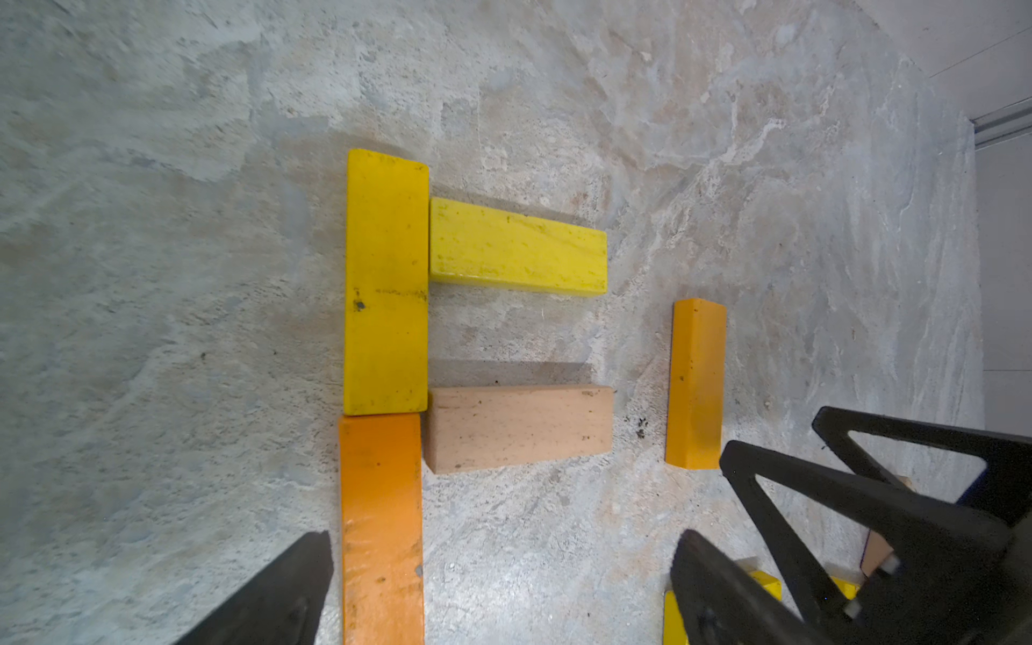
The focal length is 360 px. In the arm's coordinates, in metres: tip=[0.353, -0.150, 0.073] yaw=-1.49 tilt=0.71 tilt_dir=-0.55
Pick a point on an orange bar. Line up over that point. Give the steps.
Orange bar: at (380, 525)
Going straight down, the gripper lands at: (435, 482)
Offset right in the image ≈ -0.024 m
Offset up in the image ≈ -0.008 m
Image right, in the arm's axes = (cos(yaw), sin(yaw)) = (cos(-1.49), sin(-1.49)) = (0.081, -0.997)
Image up, in the arm's axes = (-sin(yaw), cos(yaw)) = (0.997, 0.081)
Move = offset right * image right + offset up * image up = -0.024 * (0.081, -0.997) + (-0.008) * (0.997, 0.081) = (-0.010, 0.023) m
New position = tip + move = (0.353, -0.150) + (-0.010, 0.023) = (0.343, -0.127) m
Length of the move = sqrt((-0.010)^2 + 0.023^2) = 0.025 m
Lined up before moving (within 0.02 m)? 0.025 >= 0.02, so no
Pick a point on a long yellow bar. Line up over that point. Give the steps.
Long yellow bar: at (385, 283)
Going straight down, the gripper lands at: (435, 482)
Offset right in the image ≈ -0.024 m
Offset up in the image ≈ 0.072 m
Image right, in the arm's axes = (cos(yaw), sin(yaw)) = (cos(-1.49), sin(-1.49)) = (0.081, -0.997)
Image up, in the arm's axes = (-sin(yaw), cos(yaw)) = (0.997, 0.081)
Move = offset right * image right + offset up * image up = -0.024 * (0.081, -0.997) + 0.072 * (0.997, 0.081) = (0.070, 0.030) m
New position = tip + move = (0.353, -0.150) + (0.070, 0.030) = (0.423, -0.120) m
Length of the move = sqrt(0.070^2 + 0.030^2) = 0.076 m
Lined up before moving (within 0.02 m)? 0.076 >= 0.02, so no
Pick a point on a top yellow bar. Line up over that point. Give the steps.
Top yellow bar: at (517, 245)
Going straight down, the gripper lands at: (435, 482)
Offset right in the image ≈ 0.029 m
Offset up in the image ≈ 0.092 m
Image right, in the arm's axes = (cos(yaw), sin(yaw)) = (cos(-1.49), sin(-1.49)) = (0.081, -0.997)
Image up, in the arm's axes = (-sin(yaw), cos(yaw)) = (0.997, 0.081)
Move = offset right * image right + offset up * image up = 0.029 * (0.081, -0.997) + 0.092 * (0.997, 0.081) = (0.094, -0.021) m
New position = tip + move = (0.353, -0.150) + (0.094, -0.021) = (0.447, -0.171) m
Length of the move = sqrt(0.094^2 + (-0.021)^2) = 0.096 m
Lined up before moving (within 0.02 m)? 0.096 >= 0.02, so no
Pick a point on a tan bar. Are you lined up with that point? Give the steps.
Tan bar: at (517, 428)
Going straight down, the gripper lands at: (435, 482)
Offset right in the image ≈ 0.029 m
Offset up in the image ≈ 0.021 m
Image right, in the arm's axes = (cos(yaw), sin(yaw)) = (cos(-1.49), sin(-1.49)) = (0.081, -0.997)
Image up, in the arm's axes = (-sin(yaw), cos(yaw)) = (0.997, 0.081)
Move = offset right * image right + offset up * image up = 0.029 * (0.081, -0.997) + 0.021 * (0.997, 0.081) = (0.023, -0.027) m
New position = tip + move = (0.353, -0.150) + (0.023, -0.027) = (0.376, -0.177) m
Length of the move = sqrt(0.023^2 + (-0.027)^2) = 0.035 m
Lined up (within 0.02 m)? 0.035 >= 0.02, so no
